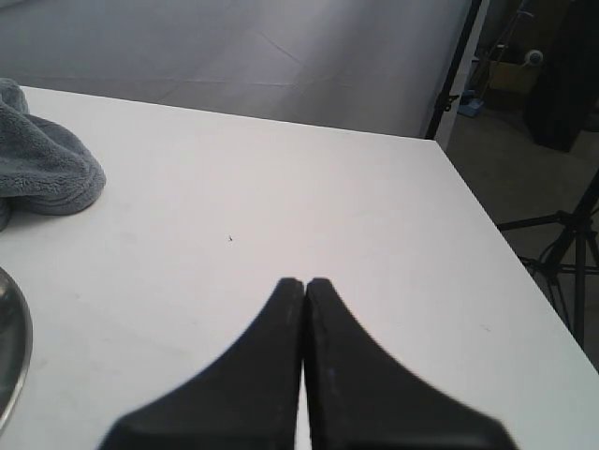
<question>Teleop check — nudging the hand 0.13 metres forward, would it still be short of the towel at pixel <41, 168>? Format: JSON</question>
<answer>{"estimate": true}</answer>
<question>Which way, and how far, should the hand shift sideways to be centered on the towel at pixel <41, 168>? [m] Format: JSON Count left as positive.</question>
<answer>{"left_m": 0.221}</answer>
